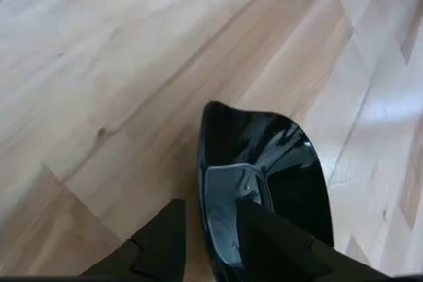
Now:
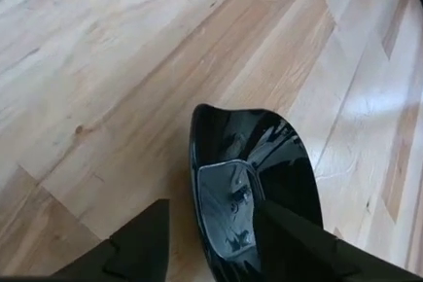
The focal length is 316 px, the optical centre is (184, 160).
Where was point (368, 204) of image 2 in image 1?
[384, 212]
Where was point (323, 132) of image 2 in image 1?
[339, 138]
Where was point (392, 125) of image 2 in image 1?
[409, 132]
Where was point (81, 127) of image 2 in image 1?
[103, 130]
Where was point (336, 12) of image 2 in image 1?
[354, 17]
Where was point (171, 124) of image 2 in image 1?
[190, 128]
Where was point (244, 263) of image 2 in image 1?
hidden
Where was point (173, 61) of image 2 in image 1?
[193, 66]
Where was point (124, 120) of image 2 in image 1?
[145, 123]
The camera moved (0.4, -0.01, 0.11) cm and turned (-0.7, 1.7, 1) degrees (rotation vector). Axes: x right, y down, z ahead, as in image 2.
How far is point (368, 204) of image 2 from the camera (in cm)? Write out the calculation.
In image 1: (384, 212)
Lens distortion: small
With the camera's turn undone = (384, 212) rotated by (0.7, -1.7, -1) degrees = (372, 204)
Shift in x = 372 - 368 = 4 px, too small to triangulate
Depth by eye ~ 26.1 cm
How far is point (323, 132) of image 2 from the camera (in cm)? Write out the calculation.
In image 1: (339, 138)
Lens distortion: small
With the camera's turn undone = (339, 138) rotated by (0.7, -1.7, -1) degrees = (327, 132)
Shift in x = 327 - 323 = 4 px, too small to triangulate
Depth by eye ~ 22.8 cm
